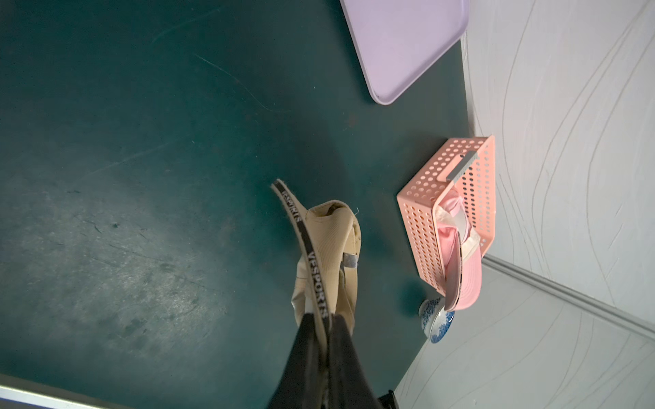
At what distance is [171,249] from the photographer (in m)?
0.242

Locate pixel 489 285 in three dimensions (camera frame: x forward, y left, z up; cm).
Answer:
(79.0, -57.3, -28.2)

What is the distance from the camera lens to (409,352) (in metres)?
0.661

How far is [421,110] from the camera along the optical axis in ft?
1.374

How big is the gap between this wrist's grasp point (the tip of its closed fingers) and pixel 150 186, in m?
0.214

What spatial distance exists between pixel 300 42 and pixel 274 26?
32 millimetres

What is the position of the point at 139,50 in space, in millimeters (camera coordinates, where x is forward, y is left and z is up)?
(190, 153, 115)

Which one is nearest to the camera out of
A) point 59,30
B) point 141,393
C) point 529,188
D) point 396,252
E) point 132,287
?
point 59,30

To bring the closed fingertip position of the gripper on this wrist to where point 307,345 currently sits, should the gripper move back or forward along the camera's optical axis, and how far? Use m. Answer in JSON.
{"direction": "back", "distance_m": 0.021}

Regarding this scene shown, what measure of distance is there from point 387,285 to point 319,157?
0.328 meters

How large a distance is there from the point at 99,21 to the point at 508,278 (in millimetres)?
1075

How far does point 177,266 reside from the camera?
0.249 m

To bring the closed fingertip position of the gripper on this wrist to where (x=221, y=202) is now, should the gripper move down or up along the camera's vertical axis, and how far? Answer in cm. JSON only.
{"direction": "up", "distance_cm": 4.5}

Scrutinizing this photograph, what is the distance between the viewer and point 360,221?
39.9cm

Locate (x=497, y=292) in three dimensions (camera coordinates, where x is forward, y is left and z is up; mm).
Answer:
(766, -581, -299)

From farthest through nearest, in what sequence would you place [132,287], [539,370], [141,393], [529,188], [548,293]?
[548,293] → [539,370] → [529,188] → [141,393] → [132,287]

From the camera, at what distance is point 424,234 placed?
1.440ft

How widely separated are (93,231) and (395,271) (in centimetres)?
49.0

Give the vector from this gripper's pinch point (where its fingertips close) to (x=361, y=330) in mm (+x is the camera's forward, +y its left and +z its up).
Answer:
(394, -79, -215)

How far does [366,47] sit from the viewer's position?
310 millimetres

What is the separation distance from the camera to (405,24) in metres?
0.339

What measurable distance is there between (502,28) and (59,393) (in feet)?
2.458

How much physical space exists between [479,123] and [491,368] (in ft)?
2.101

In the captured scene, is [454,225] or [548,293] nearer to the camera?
[454,225]

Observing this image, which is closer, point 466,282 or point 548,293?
point 466,282

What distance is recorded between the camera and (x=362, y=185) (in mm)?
380

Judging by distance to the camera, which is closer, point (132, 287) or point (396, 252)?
point (132, 287)
